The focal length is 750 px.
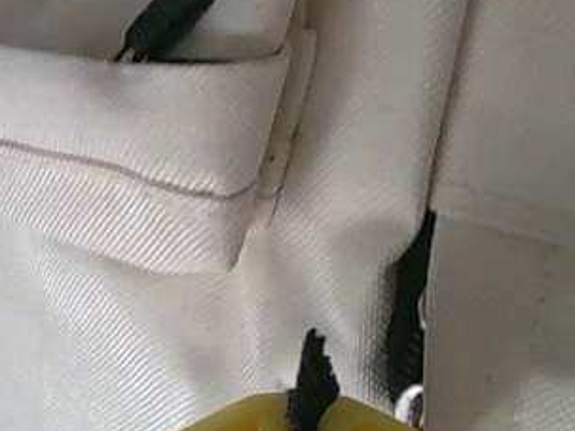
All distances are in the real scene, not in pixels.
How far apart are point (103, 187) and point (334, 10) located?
47 mm

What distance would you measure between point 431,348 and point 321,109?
40 mm

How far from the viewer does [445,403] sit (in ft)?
0.368

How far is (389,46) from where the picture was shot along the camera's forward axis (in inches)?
4.16

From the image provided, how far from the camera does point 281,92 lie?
0.113 meters

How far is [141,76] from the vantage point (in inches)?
4.46

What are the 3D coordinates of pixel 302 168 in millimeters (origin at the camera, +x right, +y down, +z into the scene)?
(2, -8, 118)

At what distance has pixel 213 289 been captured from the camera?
136 millimetres

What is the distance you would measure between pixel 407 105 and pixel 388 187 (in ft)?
0.040

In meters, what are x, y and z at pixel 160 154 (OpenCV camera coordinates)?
(-0.019, -0.009, 0.114)

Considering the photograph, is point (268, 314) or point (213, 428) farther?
point (268, 314)

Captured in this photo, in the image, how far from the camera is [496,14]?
0.100 m

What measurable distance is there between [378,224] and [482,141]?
0.064ft

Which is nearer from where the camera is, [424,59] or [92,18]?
[424,59]

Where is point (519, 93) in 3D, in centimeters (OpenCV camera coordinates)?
(3.2, -1.7, 10.1)

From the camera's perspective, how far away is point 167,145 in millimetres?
113

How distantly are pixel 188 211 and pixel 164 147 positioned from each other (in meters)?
0.010

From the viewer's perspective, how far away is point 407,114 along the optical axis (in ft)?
0.345

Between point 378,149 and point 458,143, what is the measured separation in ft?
0.038

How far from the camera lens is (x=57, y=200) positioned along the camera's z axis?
13.2 cm
